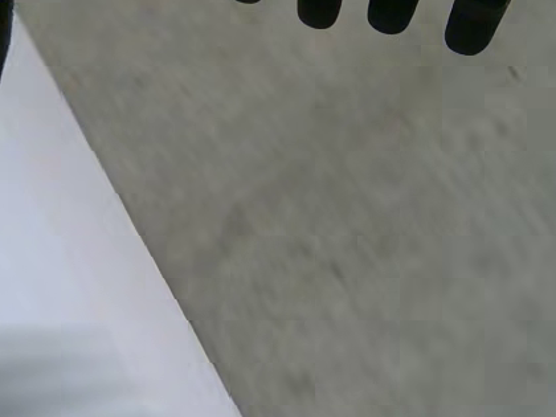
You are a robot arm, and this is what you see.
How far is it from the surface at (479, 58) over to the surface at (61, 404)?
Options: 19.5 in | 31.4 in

19.5 in

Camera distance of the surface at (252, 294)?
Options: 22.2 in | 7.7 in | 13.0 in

22.2 in

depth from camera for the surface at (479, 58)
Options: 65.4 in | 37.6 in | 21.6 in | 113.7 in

21.6 in

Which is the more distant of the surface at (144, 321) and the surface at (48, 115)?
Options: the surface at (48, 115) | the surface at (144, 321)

the surface at (48, 115)

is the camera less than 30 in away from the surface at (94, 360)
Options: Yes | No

Yes

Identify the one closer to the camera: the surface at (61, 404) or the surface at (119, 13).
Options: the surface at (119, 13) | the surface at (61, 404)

the surface at (61, 404)

